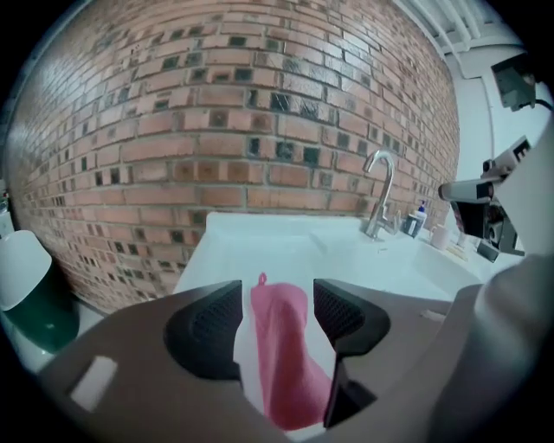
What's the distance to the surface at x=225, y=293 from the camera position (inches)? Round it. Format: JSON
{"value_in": 3}
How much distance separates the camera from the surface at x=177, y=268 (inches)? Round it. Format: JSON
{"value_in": 15}
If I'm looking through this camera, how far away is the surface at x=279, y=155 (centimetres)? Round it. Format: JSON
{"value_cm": 31}
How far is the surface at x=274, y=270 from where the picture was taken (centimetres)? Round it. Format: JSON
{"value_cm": 26}
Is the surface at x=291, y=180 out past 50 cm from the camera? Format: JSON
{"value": false}
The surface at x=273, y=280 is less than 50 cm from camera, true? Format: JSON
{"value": true}
